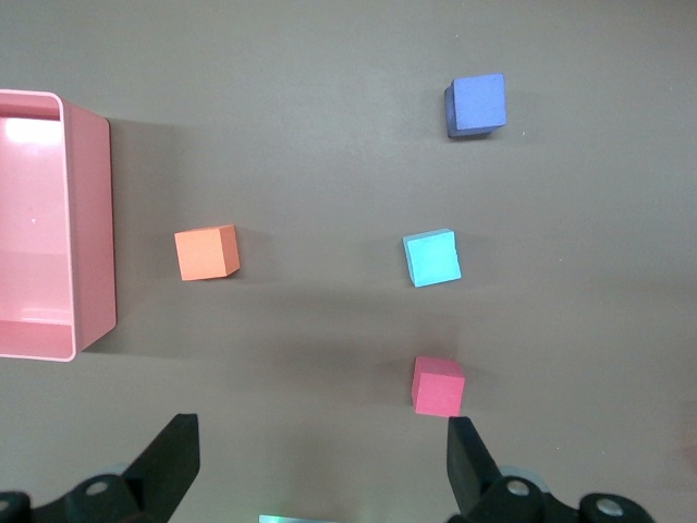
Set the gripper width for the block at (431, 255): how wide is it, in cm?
6.2
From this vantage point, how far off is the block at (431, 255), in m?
0.524
